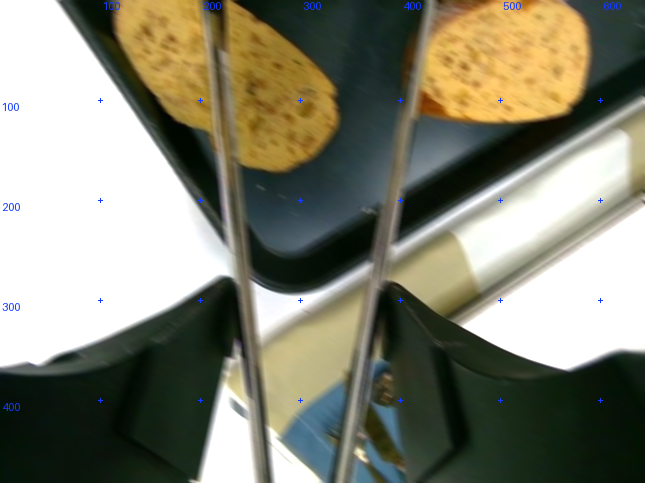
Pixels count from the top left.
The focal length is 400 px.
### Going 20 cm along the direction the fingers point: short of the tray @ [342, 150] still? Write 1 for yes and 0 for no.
0

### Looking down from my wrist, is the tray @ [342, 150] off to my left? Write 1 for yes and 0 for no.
0

